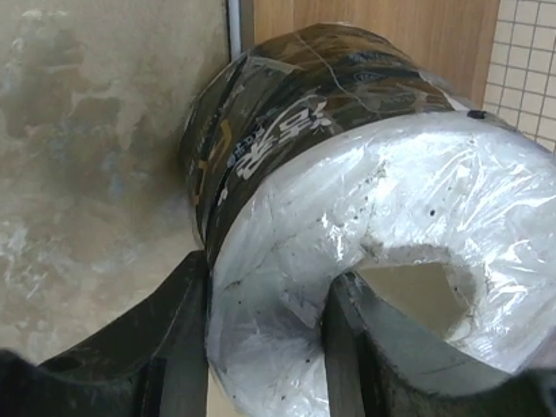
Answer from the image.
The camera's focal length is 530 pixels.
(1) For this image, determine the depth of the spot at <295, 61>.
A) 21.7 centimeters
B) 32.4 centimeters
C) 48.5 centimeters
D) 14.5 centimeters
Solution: D)
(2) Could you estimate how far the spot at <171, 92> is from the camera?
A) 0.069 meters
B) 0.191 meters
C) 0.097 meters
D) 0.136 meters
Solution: B)
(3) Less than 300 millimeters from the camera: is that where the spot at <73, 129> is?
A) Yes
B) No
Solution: A)
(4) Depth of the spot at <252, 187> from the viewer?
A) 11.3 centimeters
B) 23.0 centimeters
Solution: A)
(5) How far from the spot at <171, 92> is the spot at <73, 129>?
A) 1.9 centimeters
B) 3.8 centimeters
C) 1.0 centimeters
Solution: B)
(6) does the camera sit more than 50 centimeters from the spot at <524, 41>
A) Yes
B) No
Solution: B)
